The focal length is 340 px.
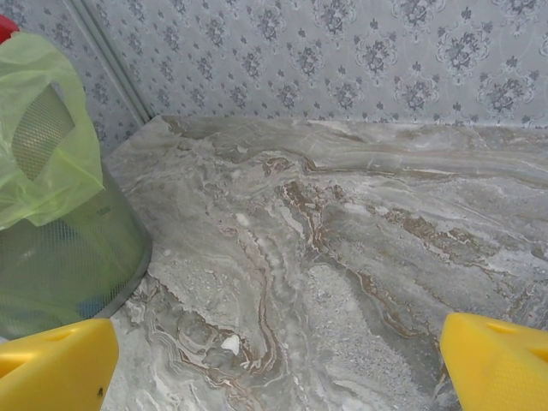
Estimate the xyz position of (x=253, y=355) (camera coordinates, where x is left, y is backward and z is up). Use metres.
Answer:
(0.022, -0.326, -0.147)

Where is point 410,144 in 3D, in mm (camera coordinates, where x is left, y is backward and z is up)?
(-199, -490, 91)

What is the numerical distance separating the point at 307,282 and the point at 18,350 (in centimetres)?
31.6

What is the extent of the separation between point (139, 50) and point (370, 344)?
74.5 centimetres

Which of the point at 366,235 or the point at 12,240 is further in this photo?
the point at 366,235

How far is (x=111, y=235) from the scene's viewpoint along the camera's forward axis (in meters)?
0.404

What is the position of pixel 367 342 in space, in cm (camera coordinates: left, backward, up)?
(-8.5, -30.6, -12.5)

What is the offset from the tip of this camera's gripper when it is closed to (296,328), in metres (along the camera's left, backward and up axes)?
(-0.021, -0.241, -0.088)

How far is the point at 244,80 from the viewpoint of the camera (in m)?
0.654

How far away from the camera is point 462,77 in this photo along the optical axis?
0.467 meters

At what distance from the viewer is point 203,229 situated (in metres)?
0.478

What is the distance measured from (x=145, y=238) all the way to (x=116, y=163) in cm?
31.1

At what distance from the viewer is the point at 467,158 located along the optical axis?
0.437 m

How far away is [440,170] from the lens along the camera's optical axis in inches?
17.15

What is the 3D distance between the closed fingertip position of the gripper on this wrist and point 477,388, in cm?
5.0

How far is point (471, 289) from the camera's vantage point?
0.314 m

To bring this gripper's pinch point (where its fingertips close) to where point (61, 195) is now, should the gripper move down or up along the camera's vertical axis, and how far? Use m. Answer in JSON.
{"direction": "up", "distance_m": 0.044}

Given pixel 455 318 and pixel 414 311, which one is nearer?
pixel 455 318

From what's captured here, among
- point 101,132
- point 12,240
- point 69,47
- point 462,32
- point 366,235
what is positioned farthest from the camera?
point 101,132

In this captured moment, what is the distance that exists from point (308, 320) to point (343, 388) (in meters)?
0.071

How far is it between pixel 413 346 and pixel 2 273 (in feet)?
1.275

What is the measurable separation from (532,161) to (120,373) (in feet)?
1.754

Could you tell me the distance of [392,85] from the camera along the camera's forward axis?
52.3 cm

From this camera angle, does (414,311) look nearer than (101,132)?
Yes

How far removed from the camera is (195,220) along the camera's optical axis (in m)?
0.499

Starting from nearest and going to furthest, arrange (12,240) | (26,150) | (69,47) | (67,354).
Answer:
(67,354) → (26,150) → (12,240) → (69,47)

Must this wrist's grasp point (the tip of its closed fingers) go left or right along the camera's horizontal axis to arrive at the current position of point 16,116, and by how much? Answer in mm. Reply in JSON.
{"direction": "left", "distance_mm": 190}
